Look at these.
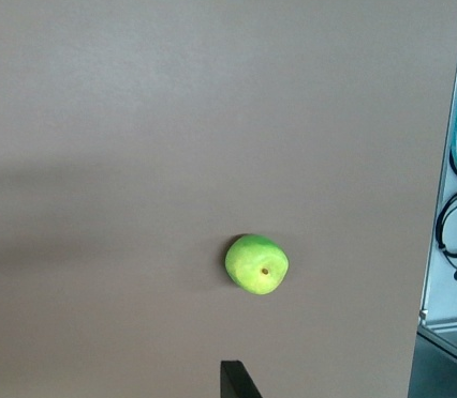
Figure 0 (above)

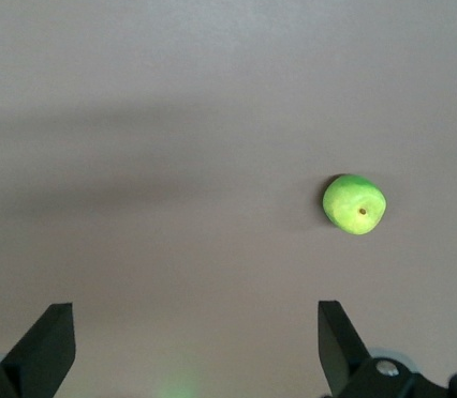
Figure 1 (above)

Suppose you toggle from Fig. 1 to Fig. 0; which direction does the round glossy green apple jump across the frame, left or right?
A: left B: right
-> A
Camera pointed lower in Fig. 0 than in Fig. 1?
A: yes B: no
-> B
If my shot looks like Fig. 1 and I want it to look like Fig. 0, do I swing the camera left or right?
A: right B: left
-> A
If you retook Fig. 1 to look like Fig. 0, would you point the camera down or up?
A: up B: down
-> A
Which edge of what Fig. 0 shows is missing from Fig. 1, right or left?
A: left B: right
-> B
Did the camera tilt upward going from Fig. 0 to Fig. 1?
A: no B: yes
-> A
